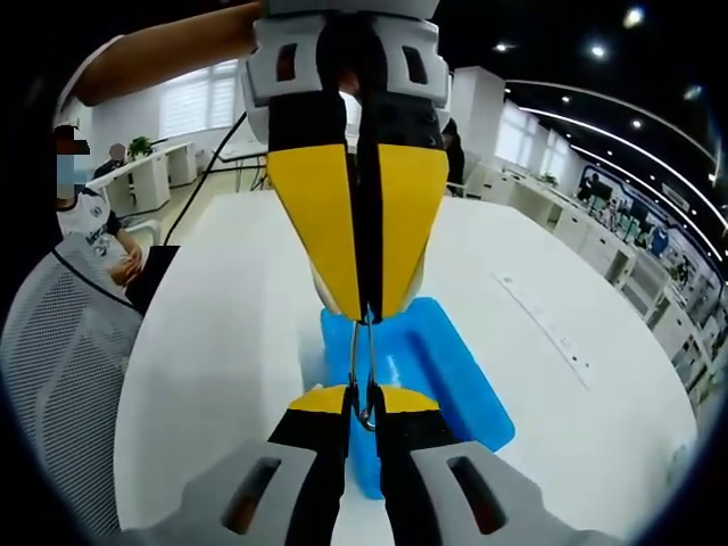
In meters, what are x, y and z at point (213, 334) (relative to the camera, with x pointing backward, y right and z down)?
(-0.225, -0.172, 0.065)

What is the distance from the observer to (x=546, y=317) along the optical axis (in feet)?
1.075

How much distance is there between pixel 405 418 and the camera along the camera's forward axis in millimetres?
75

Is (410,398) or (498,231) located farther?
(498,231)

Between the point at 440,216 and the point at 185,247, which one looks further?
the point at 440,216

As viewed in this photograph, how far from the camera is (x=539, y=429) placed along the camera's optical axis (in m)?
0.171

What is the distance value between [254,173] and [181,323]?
376.5 cm

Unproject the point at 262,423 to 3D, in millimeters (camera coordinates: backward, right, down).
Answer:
(-163, -89, 124)

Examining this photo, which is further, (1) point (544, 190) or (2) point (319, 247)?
(1) point (544, 190)

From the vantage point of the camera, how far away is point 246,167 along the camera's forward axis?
335.4cm

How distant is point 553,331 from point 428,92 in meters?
0.403

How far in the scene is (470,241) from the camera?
1.697ft

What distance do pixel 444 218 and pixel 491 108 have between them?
14.012ft

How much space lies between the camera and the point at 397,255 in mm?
63

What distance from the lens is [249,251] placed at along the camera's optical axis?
36.5 cm

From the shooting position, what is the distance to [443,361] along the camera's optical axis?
0.223m

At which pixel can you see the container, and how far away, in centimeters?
[449,381], 21.0 centimeters

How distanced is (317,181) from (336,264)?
2.1cm
